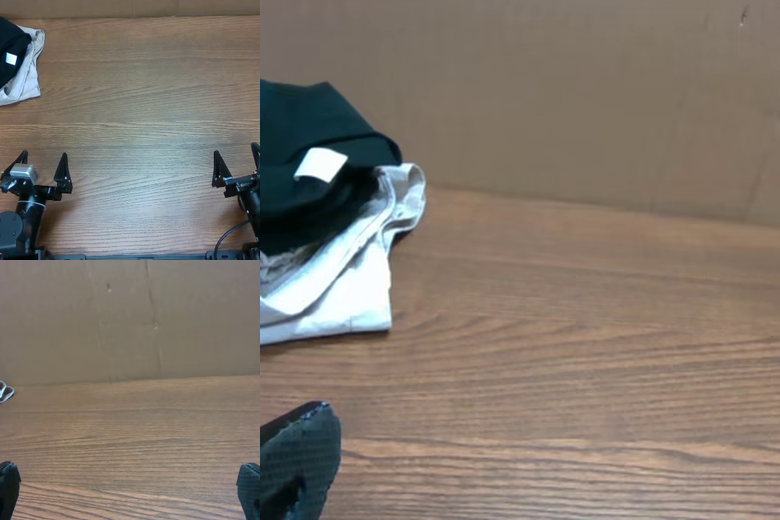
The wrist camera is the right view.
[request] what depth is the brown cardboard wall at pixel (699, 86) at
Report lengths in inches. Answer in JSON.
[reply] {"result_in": 22.5}
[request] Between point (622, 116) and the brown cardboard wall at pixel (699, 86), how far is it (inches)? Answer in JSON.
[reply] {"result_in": 3.9}
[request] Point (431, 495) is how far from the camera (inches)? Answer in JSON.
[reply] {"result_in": 10.6}
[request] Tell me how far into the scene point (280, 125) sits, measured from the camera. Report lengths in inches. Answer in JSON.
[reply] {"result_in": 16.6}
